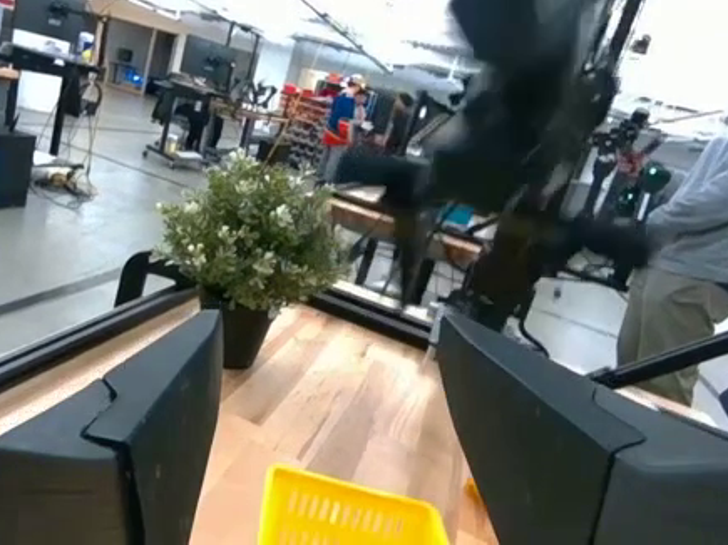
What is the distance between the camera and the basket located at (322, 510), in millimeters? 343 millimeters
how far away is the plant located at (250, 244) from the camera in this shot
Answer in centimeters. 49.8 centimeters
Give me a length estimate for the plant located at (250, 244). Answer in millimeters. 195 millimeters
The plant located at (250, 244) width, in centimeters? 13.7 centimeters
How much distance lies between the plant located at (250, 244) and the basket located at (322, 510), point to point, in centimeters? 23.7 centimeters
